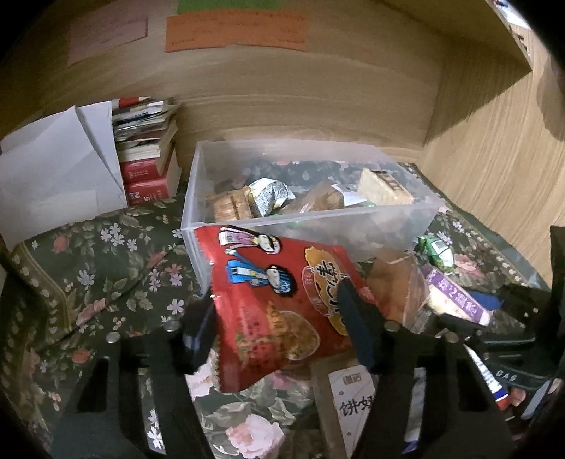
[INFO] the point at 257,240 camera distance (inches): 4.5
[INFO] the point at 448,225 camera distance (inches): 10.8
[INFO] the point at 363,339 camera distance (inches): 2.8
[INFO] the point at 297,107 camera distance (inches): 12.0
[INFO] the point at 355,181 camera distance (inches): 13.8
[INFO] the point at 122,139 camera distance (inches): 6.6
